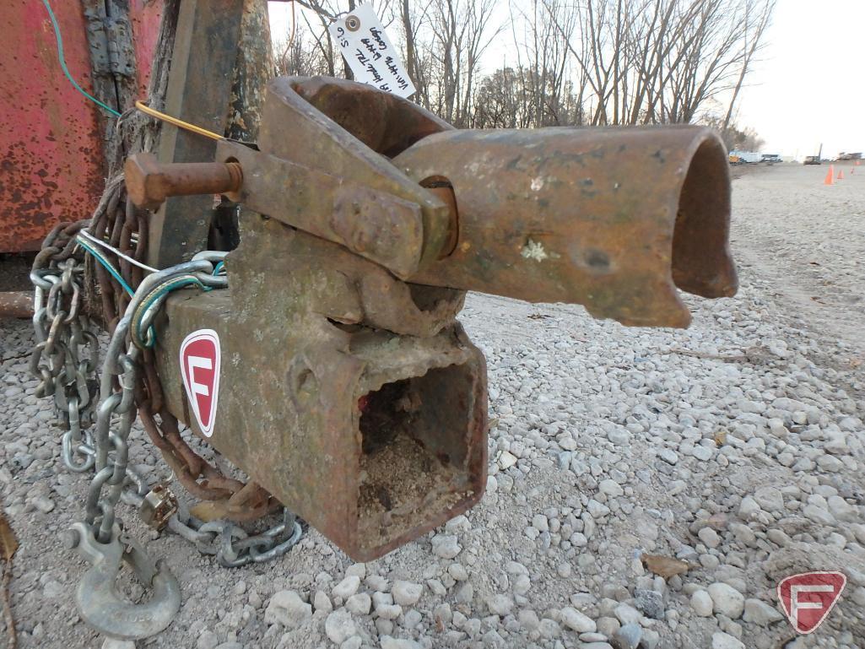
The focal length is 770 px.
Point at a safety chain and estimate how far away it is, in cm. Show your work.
Location: (127, 401)
Edges: (82, 220), (172, 615)
Size in the image = √((172 - 82)² + (615 - 220)²) = 405 px
True size ≈ 34.6 cm
Depth = focal length × true size / size in the image = 770 × 34.6 / 405 = 65.8 cm
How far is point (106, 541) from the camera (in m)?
0.66
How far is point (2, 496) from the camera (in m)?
0.82
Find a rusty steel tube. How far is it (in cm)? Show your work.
Location: (586, 217)
Edges: (393, 163), (726, 233)
Size in the image = √((726 - 393)² + (233 - 163)²) = 340 px
True size ≈ 17.6 cm
Depth = focal length × true size / size in the image = 770 × 17.6 / 340 = 39.9 cm
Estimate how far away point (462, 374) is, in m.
0.52
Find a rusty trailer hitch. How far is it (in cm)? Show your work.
Location: (402, 281)
Edges: (169, 398), (722, 147)
Size in the image = √((722 - 169)² + (398 - 147)²) = 607 px
True size ≈ 37.1 cm
Depth = focal length × true size / size in the image = 770 × 37.1 / 607 = 47.1 cm
